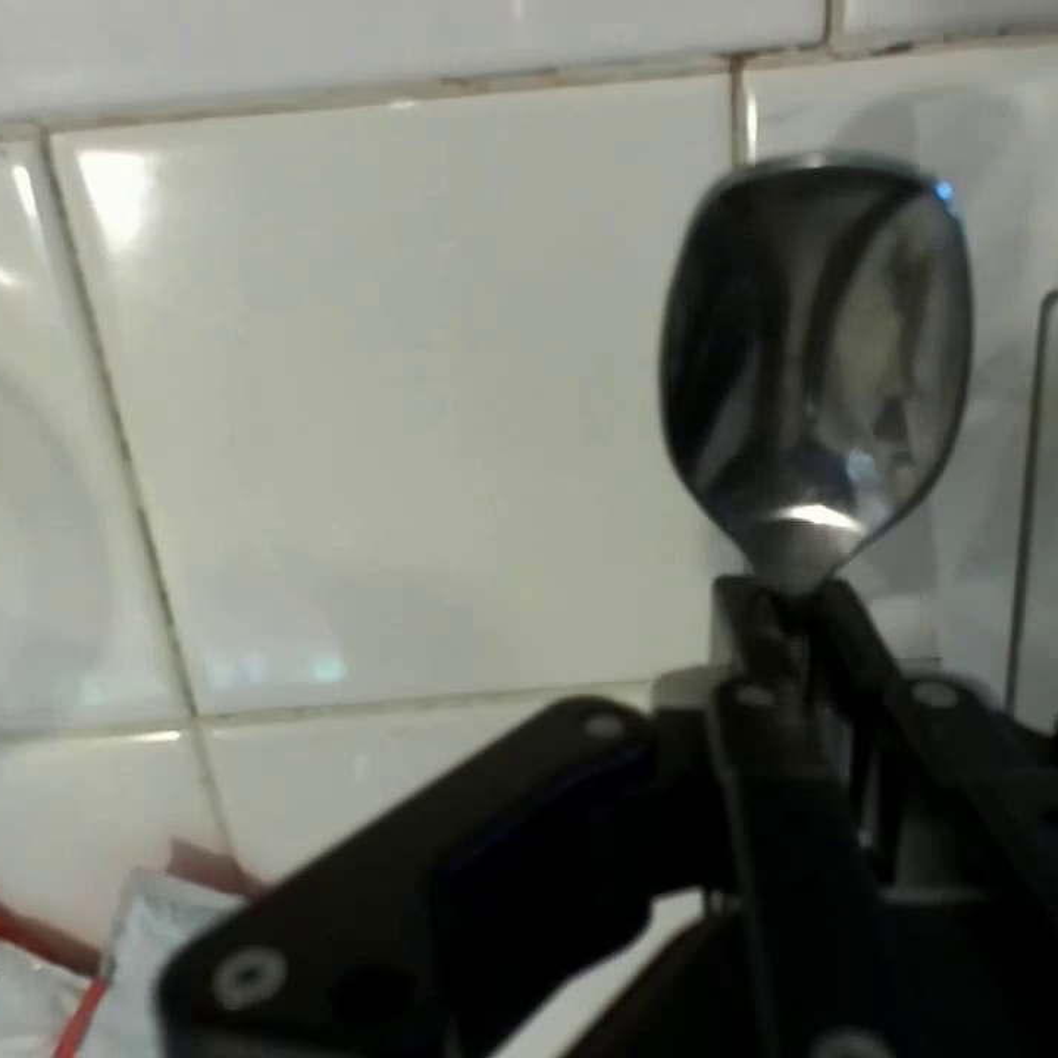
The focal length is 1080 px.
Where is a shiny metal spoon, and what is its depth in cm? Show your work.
Location: (816, 328)
Edge pixels: (806, 595), (823, 154)
Size in pixels = √((823 − 806)² + (595 − 154)²) = 441 px
Real size ≈ 6.5 cm
Depth = focal length × real size / size in pixels = 1080 × 6.5 / 441 = 15.9 cm
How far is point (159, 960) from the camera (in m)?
0.226
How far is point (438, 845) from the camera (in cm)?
10.0
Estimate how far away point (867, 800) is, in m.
0.134
